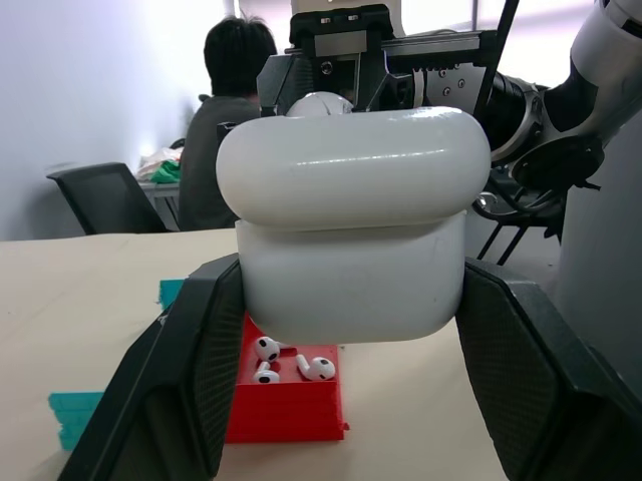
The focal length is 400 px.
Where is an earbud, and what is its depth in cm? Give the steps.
Location: (319, 370)
Opposite edges: (298, 366), (335, 370)
Size in the image = √((335 − 298)² + (370 − 366)²) = 37 px
True size ≈ 2.6 cm
Distance = focal length × true size ÷ size in the image = 400 × 2.6 ÷ 37 = 28.1 cm
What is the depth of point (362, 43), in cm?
15.1
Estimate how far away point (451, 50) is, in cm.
16.0
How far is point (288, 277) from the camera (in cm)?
8.3
